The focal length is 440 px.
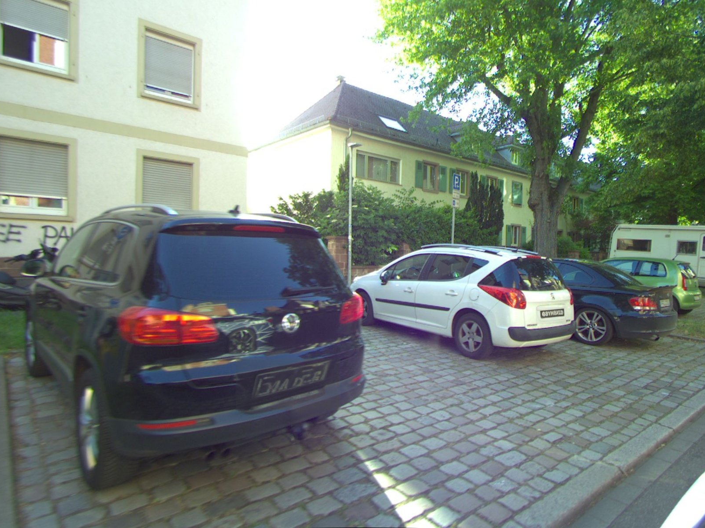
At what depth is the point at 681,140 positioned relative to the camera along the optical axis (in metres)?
9.64

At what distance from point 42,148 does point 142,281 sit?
9.45 m

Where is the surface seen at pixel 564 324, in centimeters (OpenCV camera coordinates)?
(289, 80, 590)

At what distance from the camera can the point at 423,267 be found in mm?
6880

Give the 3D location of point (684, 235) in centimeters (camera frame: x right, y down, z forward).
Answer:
(1438, -120, 1852)

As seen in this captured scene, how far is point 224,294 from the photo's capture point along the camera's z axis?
7.78ft

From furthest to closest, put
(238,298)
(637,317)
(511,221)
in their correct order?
1. (511,221)
2. (637,317)
3. (238,298)

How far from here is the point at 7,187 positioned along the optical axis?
932 cm

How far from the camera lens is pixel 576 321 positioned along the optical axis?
606cm

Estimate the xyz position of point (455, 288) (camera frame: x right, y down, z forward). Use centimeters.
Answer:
(148, 35, 623)

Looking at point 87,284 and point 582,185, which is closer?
point 87,284

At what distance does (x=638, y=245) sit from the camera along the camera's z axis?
2104 cm

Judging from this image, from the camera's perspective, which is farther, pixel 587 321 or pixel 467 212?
pixel 467 212

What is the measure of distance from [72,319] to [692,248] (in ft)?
78.5

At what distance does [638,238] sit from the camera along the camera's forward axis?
69.1 feet

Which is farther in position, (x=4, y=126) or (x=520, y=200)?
(x=520, y=200)

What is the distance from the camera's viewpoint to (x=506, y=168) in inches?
1063

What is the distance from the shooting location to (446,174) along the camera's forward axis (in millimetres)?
23859

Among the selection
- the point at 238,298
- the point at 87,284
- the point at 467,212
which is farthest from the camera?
the point at 467,212

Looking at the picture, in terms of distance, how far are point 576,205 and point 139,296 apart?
37.8 meters

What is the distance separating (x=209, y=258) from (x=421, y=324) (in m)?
4.78

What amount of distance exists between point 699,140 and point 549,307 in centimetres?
747

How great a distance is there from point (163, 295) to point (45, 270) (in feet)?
8.28
